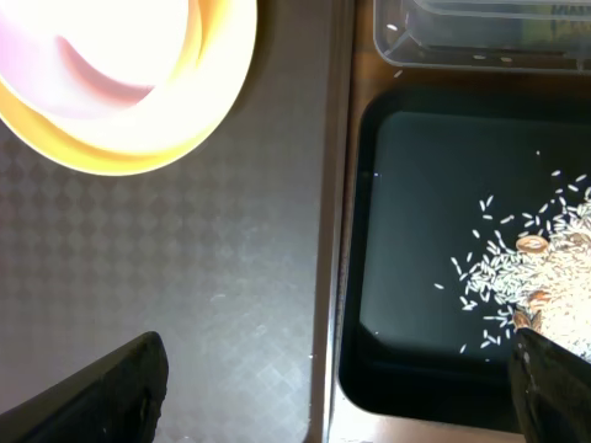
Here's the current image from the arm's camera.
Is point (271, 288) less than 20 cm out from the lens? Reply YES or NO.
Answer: NO
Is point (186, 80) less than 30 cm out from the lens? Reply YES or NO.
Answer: YES
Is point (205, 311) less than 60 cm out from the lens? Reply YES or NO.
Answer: YES
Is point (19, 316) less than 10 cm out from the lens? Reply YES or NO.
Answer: NO
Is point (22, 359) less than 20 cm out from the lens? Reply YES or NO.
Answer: NO
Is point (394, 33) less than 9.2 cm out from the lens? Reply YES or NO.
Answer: NO
